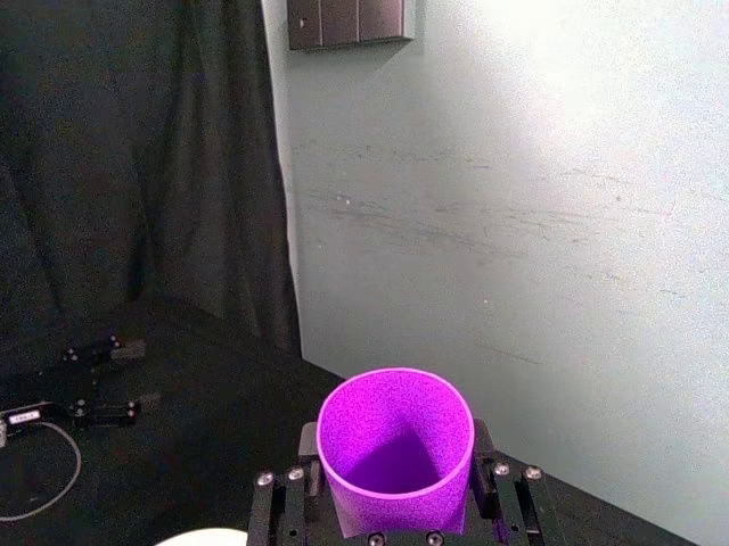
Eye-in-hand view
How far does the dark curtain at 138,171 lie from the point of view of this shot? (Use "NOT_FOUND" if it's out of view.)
Around 84.5 cm.

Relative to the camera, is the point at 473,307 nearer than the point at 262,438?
No.

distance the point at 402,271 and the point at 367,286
Around 10.3 cm.

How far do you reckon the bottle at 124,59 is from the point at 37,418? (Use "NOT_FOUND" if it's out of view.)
NOT_FOUND

